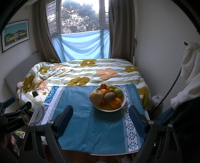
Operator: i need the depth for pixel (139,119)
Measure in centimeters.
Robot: 7.9 centimeters.
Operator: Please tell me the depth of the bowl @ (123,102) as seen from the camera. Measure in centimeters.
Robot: 41.1 centimeters.
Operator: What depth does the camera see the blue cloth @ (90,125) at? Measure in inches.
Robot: 13.1 inches.
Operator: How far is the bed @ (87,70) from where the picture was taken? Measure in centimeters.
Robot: 111.4 centimeters.
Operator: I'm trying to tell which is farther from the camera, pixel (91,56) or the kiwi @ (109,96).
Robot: Pixel (91,56).
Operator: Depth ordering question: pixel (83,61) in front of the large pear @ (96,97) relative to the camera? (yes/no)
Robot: No.
